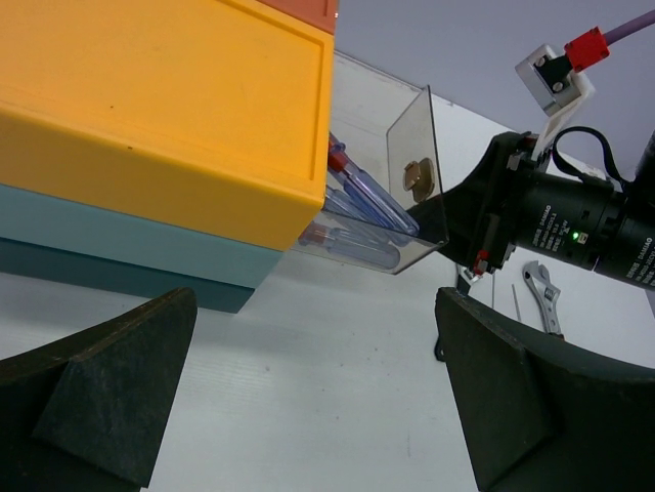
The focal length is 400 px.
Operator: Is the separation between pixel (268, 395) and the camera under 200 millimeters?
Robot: No.
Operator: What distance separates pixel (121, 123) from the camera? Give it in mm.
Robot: 204 millimeters.
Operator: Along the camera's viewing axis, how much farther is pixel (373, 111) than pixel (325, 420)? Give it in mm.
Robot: 242 millimeters.
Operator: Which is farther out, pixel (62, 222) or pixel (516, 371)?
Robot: Pixel (62, 222).
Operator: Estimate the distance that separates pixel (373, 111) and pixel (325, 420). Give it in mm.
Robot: 477 millimeters.
